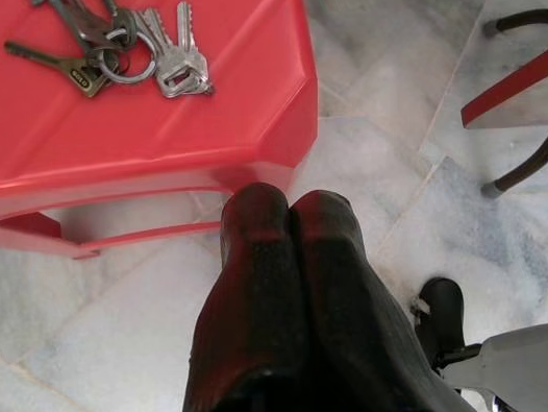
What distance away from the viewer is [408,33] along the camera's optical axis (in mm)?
702

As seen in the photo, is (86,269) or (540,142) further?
(540,142)

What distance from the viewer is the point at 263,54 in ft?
0.73

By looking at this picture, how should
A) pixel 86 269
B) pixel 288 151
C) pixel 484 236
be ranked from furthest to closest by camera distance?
pixel 484 236 → pixel 86 269 → pixel 288 151

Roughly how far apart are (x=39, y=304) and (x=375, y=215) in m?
0.53

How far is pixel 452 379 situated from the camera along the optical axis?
0.51m

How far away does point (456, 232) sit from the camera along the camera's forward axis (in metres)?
0.69

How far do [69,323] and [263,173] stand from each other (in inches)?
20.09

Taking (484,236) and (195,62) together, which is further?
(484,236)

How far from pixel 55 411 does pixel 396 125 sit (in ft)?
2.21

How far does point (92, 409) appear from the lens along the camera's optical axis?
0.61 m

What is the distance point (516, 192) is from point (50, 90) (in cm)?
71.0

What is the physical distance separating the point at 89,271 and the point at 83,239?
0.05 metres

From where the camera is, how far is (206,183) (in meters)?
0.25

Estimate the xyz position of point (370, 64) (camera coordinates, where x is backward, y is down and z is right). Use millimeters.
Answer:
(-692, -232, 157)

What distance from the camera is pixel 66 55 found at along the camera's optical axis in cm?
20.5

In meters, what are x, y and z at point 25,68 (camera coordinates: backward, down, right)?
(-0.204, -0.069, -0.124)

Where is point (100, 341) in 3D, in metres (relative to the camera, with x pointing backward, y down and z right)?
(-0.617, 0.199, -0.255)

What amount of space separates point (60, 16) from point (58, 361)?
560mm

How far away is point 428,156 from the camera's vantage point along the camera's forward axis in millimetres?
692

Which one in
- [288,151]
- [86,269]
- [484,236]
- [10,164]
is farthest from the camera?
[484,236]

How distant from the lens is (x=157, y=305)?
24.76 inches
